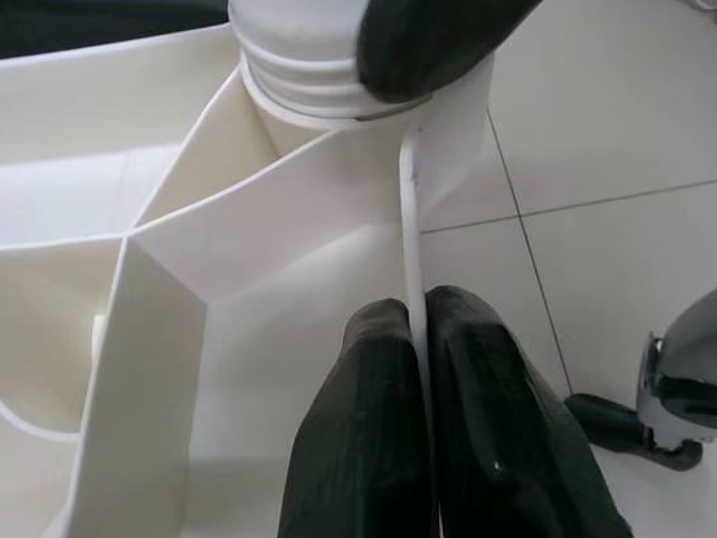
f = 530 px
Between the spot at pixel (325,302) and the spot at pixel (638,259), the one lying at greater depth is the spot at pixel (638,259).
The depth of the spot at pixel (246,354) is 15.7 centimetres.
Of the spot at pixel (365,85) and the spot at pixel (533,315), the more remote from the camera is the spot at pixel (533,315).
